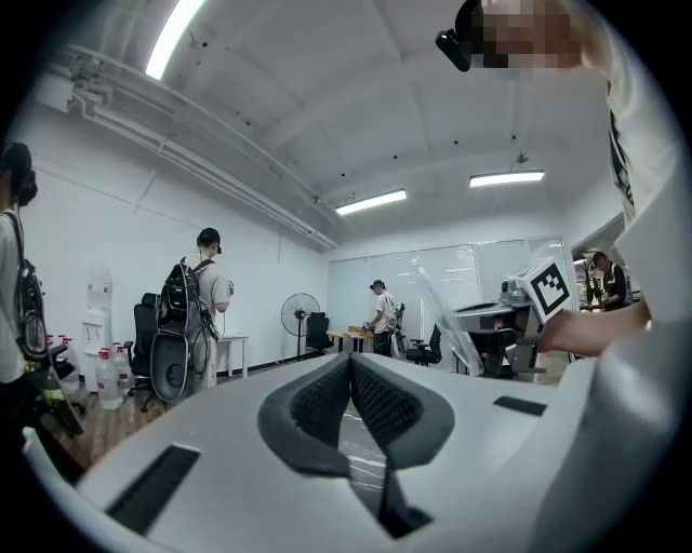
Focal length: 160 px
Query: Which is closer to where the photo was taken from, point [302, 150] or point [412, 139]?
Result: point [412, 139]
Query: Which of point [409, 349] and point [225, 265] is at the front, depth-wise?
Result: point [225, 265]
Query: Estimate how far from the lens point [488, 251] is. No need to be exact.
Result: 2.5 m
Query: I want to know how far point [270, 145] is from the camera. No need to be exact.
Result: 2.2 m
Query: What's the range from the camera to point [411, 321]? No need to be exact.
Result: 2.9 m
